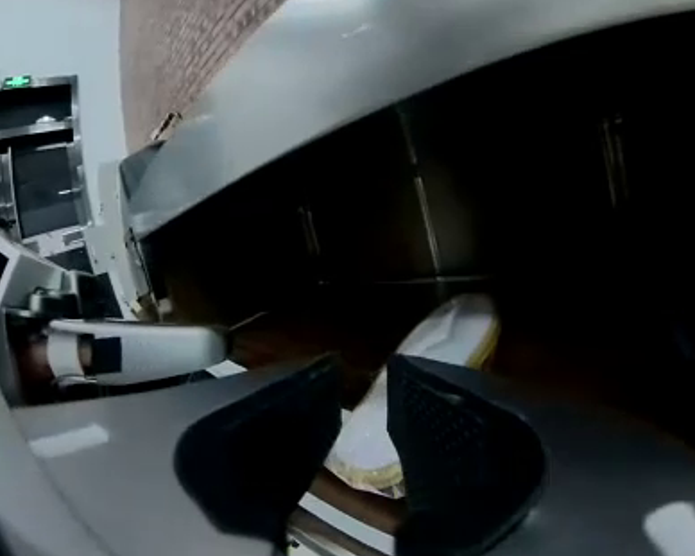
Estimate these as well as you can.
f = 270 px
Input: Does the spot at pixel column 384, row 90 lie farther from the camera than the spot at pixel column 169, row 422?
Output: yes
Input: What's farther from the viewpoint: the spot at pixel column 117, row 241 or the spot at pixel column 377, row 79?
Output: the spot at pixel column 117, row 241
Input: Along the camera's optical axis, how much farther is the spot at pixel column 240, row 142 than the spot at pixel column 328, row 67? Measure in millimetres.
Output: 53 mm
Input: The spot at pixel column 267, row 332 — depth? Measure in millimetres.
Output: 535 mm
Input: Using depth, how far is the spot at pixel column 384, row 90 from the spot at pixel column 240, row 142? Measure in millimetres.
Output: 100 mm
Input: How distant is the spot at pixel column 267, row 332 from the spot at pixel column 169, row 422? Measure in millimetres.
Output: 501 mm
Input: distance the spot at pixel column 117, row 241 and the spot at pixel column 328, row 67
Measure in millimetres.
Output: 2616 mm
